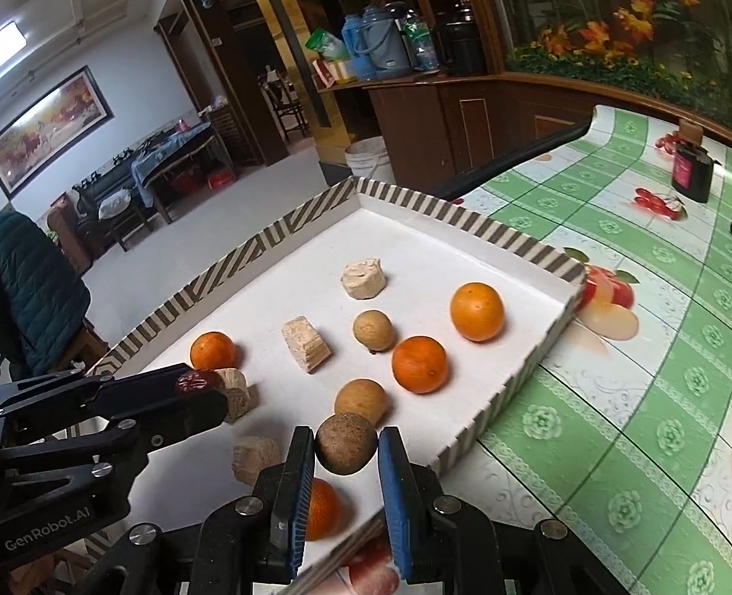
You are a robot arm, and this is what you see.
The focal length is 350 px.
Input: What's farther from the viewpoint: point 202,260 or the brown round fruit at 347,443?
Output: point 202,260
Input: Camera distance of point 138,163 (cm)? Leave out the unit.
Output: 284.2
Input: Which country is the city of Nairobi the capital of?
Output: Nairobi is the capital of Kenya.
Input: What's the as-the-crow-flies distance from point 202,260 to point 138,163 (cm)? Leave out the unit.
Output: 171.5
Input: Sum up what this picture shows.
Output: A black gripper holds a round brown item above a white tray of fruit and pale chunks in a home-like room.
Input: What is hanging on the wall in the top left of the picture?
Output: It is a framed picture with a dark frame.
Input: Distance between point 536,411 and the brown round fruit at 347,443 please
Measure in cm. Leave out the unit.
Output: 11.4
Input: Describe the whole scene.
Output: A shallow white tray with a striped rim holds orange fruits, brownish round fruits and pale chunks, with black gripper parts in the foreground. The tray sits by a table covered in a green and white patterned cloth. Behind it is a room with wooden cabinets, a white bucket and some furniture along the far wall.
